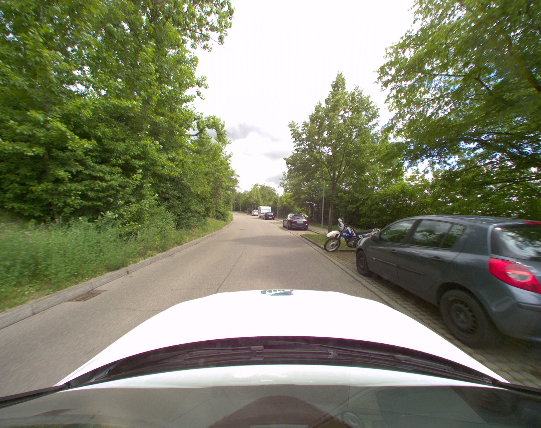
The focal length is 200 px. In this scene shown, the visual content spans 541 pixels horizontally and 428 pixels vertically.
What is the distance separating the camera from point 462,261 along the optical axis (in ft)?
7.84

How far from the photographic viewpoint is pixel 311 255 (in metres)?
7.37

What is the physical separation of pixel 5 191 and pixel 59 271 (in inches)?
128

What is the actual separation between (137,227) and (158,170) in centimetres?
229

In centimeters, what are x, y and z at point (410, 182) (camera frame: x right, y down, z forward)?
(943, -209, 1401)

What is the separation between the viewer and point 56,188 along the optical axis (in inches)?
197

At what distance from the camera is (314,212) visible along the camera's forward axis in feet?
87.2

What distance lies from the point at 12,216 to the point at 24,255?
2.67 meters

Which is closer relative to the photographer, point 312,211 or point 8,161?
point 8,161

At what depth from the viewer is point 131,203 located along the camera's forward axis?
6666mm

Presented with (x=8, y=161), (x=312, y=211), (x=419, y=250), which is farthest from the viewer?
(x=312, y=211)

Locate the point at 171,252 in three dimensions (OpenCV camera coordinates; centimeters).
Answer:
(-382, 145, 755)

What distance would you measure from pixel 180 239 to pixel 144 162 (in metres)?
3.47

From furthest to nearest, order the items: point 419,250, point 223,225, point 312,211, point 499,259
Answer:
1. point 312,211
2. point 223,225
3. point 419,250
4. point 499,259

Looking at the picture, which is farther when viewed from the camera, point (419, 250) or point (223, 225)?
point (223, 225)

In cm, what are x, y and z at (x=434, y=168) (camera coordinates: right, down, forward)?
(1032, -283, 1307)

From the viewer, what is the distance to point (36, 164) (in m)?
4.94

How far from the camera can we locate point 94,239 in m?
5.47

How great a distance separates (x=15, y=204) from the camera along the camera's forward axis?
4889 millimetres

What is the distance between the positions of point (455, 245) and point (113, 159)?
8498mm

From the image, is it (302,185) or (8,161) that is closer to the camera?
(8,161)

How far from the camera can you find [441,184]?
26.3ft

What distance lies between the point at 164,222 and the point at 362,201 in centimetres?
1438
